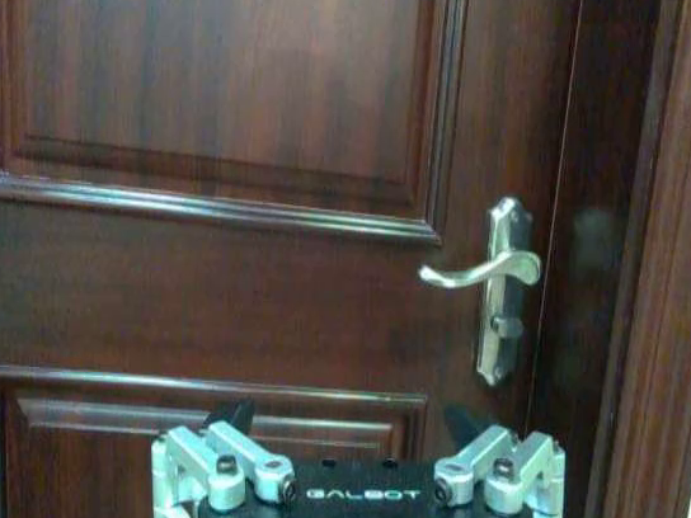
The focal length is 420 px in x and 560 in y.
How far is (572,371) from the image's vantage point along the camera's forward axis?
15.31 inches

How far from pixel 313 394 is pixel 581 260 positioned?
0.273 m

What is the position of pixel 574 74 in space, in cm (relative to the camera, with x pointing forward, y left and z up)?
(41.2, -22.1, 13.4)

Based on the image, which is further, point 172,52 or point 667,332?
point 172,52

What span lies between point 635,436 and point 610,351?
5.5 cm

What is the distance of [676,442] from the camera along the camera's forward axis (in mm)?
342

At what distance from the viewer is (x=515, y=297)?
426 millimetres

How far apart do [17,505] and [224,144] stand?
34.9cm

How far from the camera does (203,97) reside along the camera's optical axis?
0.382 m

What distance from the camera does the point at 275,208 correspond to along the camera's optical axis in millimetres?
401

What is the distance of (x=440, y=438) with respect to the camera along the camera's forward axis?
1.481ft

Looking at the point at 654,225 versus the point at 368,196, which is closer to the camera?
the point at 654,225

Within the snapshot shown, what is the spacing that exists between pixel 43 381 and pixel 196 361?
148mm

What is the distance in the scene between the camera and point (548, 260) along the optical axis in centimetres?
43.3

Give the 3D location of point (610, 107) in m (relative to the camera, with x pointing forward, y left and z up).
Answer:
(0.367, -0.227, 0.097)

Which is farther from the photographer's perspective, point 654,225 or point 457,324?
point 457,324

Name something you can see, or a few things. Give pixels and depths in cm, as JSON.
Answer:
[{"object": "silver lever handle", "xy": [515, 267], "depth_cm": 40.6}]

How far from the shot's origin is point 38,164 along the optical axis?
1.217 feet
